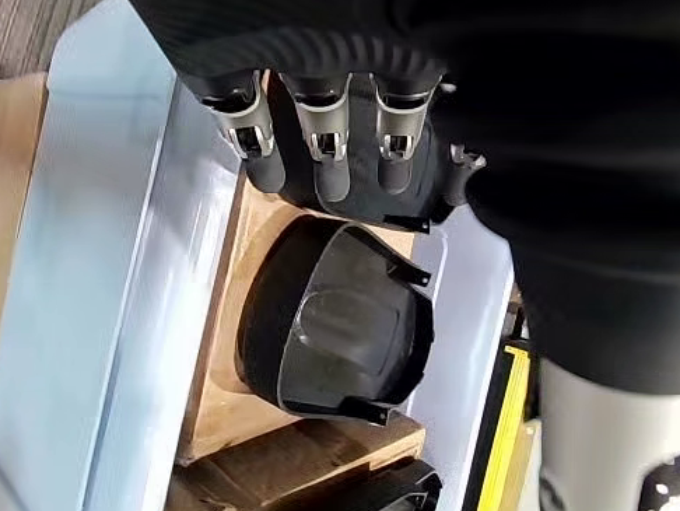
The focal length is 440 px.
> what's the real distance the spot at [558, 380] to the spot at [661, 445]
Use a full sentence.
Measured point to point, the spot at [558, 380] and the spot at [661, 445] are 1.6 cm apart.
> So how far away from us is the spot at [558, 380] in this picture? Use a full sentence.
The spot at [558, 380] is at a depth of 6.4 cm.
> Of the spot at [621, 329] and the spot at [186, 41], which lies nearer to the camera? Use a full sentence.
Of the spot at [621, 329] and the spot at [186, 41], the one in front from the camera's view is the spot at [621, 329].
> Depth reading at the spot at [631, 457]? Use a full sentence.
The range from the camera to the spot at [631, 457] is 6.2 cm.
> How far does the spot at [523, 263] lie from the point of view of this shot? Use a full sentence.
The camera is separated from the spot at [523, 263] by 6.0 cm.
